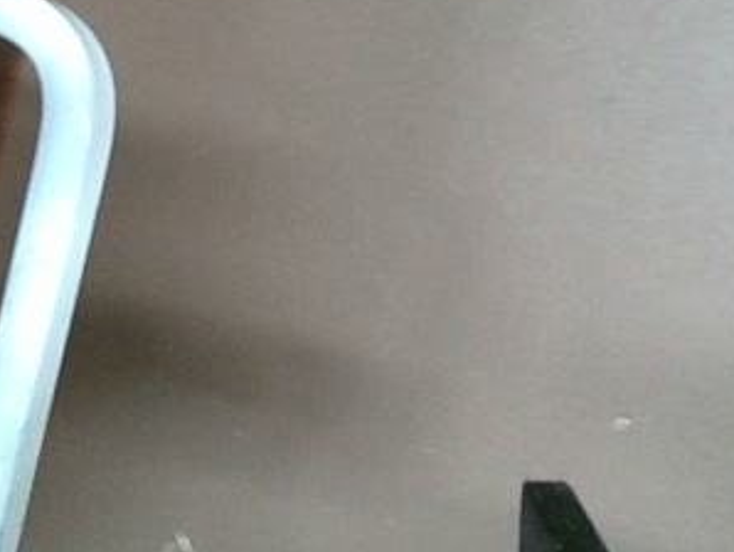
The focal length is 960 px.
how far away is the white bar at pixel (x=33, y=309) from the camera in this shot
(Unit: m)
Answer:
0.131 m, roughly.
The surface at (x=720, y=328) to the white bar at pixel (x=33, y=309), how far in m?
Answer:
0.203 m or so.
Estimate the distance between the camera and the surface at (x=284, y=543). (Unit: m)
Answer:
0.292 m.
